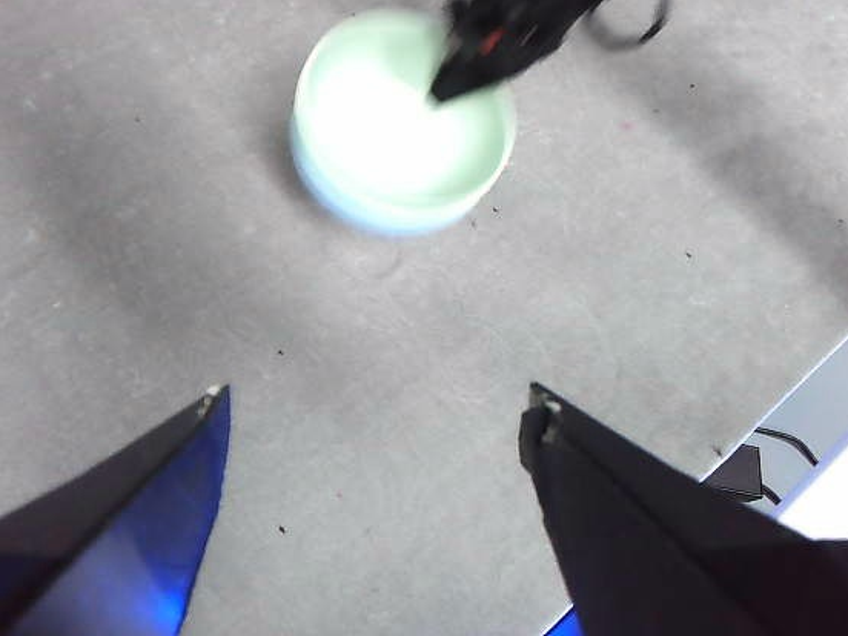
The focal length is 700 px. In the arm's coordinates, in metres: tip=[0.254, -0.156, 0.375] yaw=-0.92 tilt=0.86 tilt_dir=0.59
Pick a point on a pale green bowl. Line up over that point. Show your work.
Pale green bowl: at (395, 160)
Going straight down, the gripper lands at: (340, 581)
Offset right in the picture ≈ 0.031 m
Offset up in the picture ≈ 0.270 m
Picture right, in the arm's axes = (cos(yaw), sin(yaw)) = (cos(-0.92), sin(-0.92)) = (0.606, -0.796)
Picture up, in the arm's axes = (-sin(yaw), cos(yaw)) = (0.796, 0.606)
Move = offset right × picture right + offset up × picture up = 0.031 × (0.606, -0.796) + 0.270 × (0.796, 0.606) = (0.234, 0.139) m
Target = tip + move = (0.254, -0.156) + (0.234, 0.139) = (0.488, -0.017) m
Distance to move = √(0.234² + 0.139²) = 0.272 m
Lined up already (within 0.02 m)? 0.272 ≥ 0.02, so no
